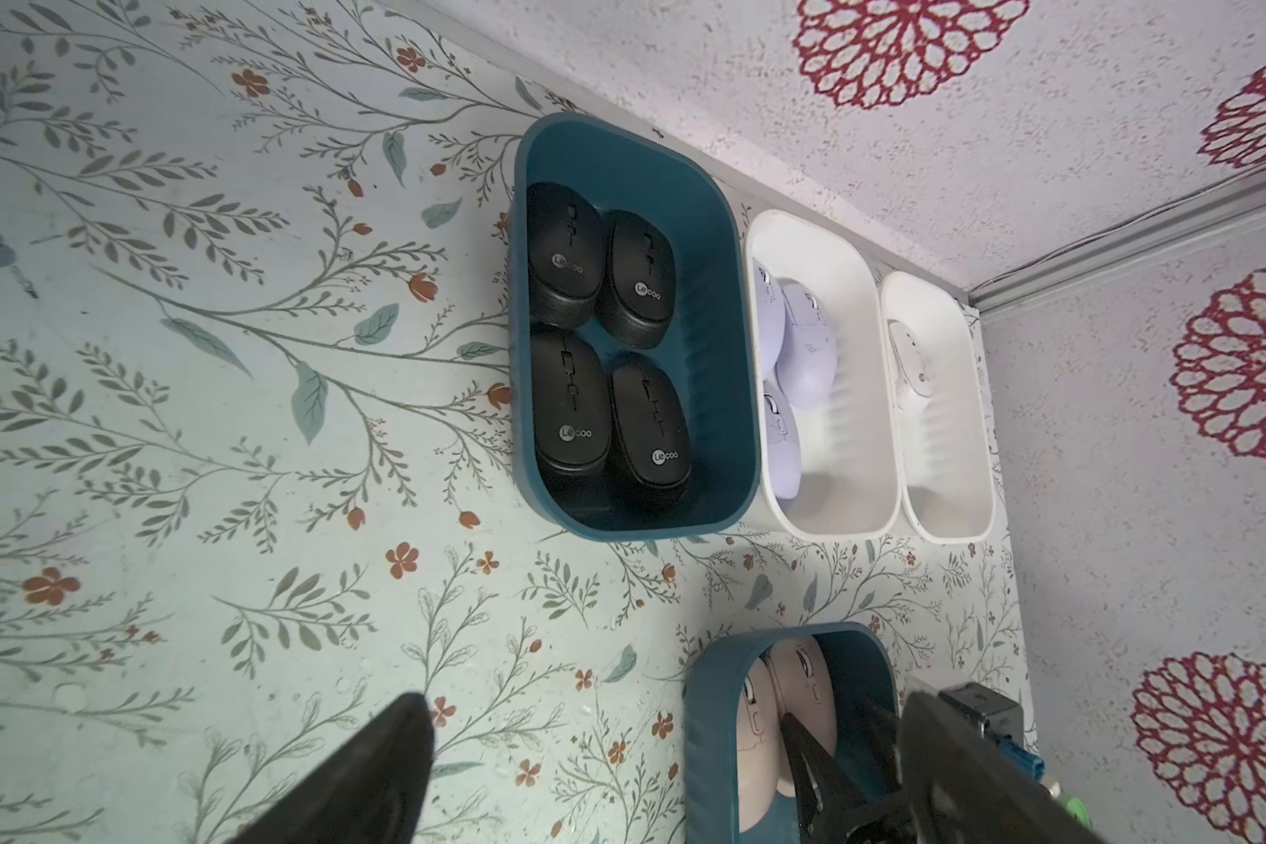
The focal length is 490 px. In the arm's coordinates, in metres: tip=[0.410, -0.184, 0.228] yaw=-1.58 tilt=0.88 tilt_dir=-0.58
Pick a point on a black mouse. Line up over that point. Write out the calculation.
Black mouse: at (567, 231)
Going straight down, the gripper lands at: (456, 619)
Offset right in the image ≈ 0.042 m
Offset up in the image ≈ 0.231 m
Image right, in the arm's axes = (cos(yaw), sin(yaw)) = (cos(-1.58), sin(-1.58)) = (-0.009, -1.000)
Image up, in the arm's axes = (-sin(yaw), cos(yaw)) = (1.000, -0.009)
Move = offset right × image right + offset up × image up = 0.042 × (-0.009, -1.000) + 0.231 × (1.000, -0.009) = (0.231, -0.044) m
New position = tip + move = (0.410, -0.184) + (0.231, -0.044) = (0.641, -0.228) m
Length of the move = √(0.231² + (-0.044)²) = 0.235 m
Lined up before moving (within 0.02 m)? 0.235 ≥ 0.02, so no
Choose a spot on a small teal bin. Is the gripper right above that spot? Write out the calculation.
Small teal bin: at (626, 173)
Going straight down, the gripper lands at: (456, 619)
Offset right in the image ≈ 0.077 m
Offset up in the image ≈ 0.279 m
Image right, in the arm's axes = (cos(yaw), sin(yaw)) = (cos(-1.58), sin(-1.58)) = (-0.009, -1.000)
Image up, in the arm's axes = (-sin(yaw), cos(yaw)) = (1.000, -0.009)
Move = offset right × image right + offset up × image up = 0.077 × (-0.009, -1.000) + 0.279 × (1.000, -0.009) = (0.278, -0.080) m
New position = tip + move = (0.410, -0.184) + (0.278, -0.080) = (0.688, -0.264) m
Length of the move = √(0.278² + (-0.080)²) = 0.289 m
Lined up (within 0.02 m)? 0.289 ≥ 0.02, so no
